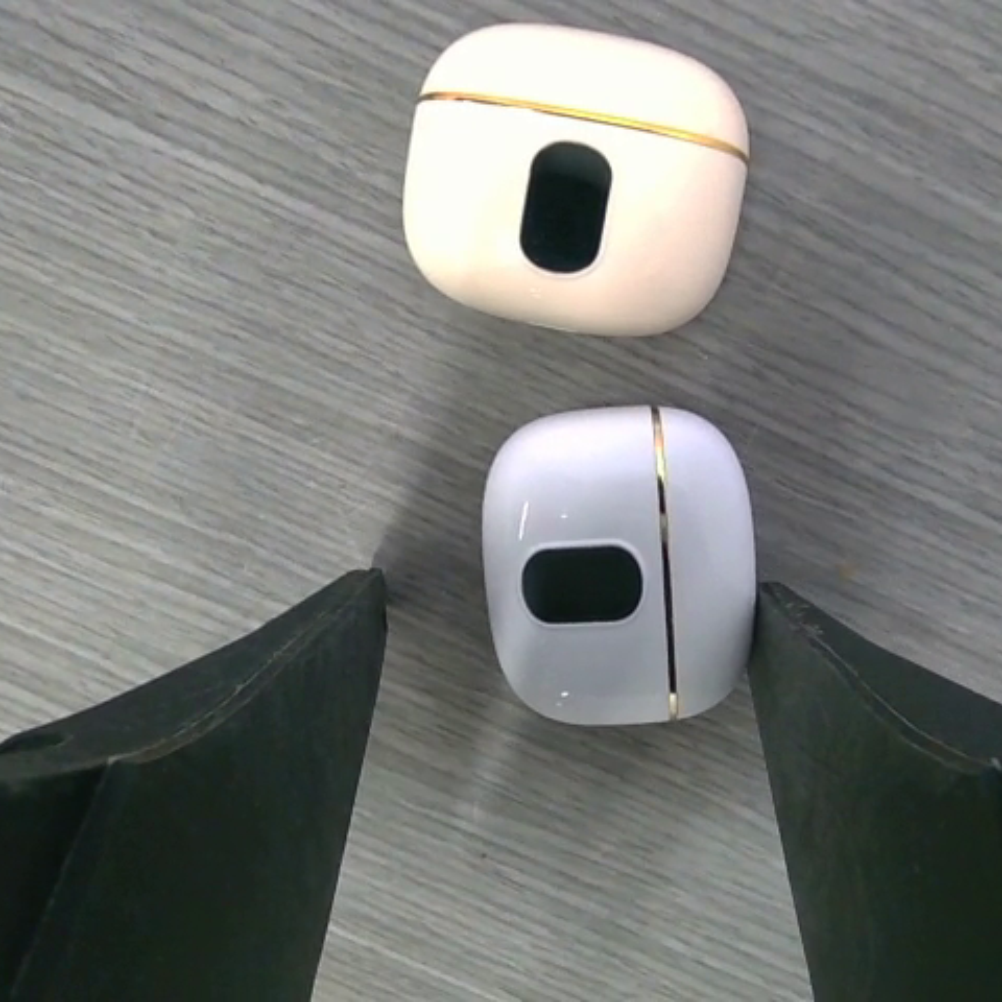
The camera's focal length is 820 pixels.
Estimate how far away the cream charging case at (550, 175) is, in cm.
12.5
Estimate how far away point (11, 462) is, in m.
0.152
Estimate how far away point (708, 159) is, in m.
0.121
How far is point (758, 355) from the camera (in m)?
0.147
